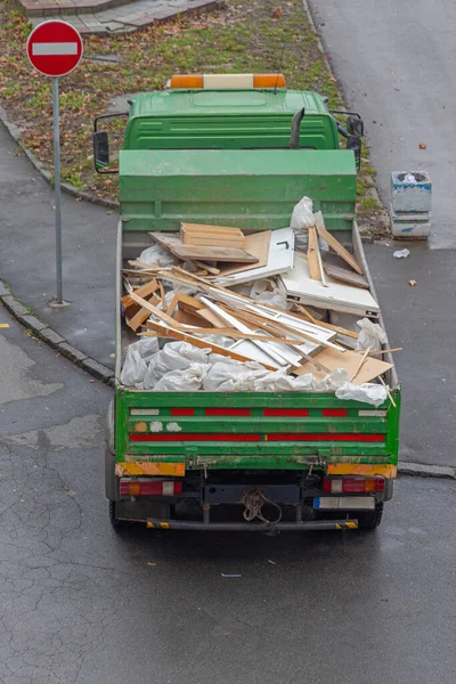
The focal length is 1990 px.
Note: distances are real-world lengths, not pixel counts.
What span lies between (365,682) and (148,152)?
6.75 m

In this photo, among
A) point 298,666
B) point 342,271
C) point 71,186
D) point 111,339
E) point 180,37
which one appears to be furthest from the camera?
point 180,37

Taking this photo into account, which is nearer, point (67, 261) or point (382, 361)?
point (382, 361)

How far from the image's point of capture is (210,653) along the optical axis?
12647 millimetres

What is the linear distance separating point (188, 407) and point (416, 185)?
12325 mm

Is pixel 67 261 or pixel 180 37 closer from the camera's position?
pixel 67 261

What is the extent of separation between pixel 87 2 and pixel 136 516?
1075 inches

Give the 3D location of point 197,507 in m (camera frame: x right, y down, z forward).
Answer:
(-0.23, 1.24, 14.92)

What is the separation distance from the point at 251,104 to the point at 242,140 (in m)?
0.64

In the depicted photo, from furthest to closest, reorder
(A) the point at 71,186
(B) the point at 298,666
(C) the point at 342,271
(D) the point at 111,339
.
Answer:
(A) the point at 71,186 > (D) the point at 111,339 > (C) the point at 342,271 > (B) the point at 298,666

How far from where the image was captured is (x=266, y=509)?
15.0 meters

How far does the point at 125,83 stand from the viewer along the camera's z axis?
34.3m

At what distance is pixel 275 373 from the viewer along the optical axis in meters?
13.2

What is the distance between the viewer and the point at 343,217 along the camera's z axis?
57.7 ft

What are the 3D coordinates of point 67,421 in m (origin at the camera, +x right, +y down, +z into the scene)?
(-1.44, 0.71, 17.98)

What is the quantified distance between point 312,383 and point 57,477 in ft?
13.1

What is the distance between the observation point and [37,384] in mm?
19152

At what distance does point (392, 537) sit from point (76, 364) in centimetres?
570

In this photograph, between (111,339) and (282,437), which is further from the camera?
(111,339)

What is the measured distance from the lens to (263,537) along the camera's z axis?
15.2 meters

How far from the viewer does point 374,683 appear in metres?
12.3

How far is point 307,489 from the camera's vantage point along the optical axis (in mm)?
13849

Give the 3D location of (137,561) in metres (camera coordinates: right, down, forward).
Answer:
(-0.66, 1.59, 14.44)
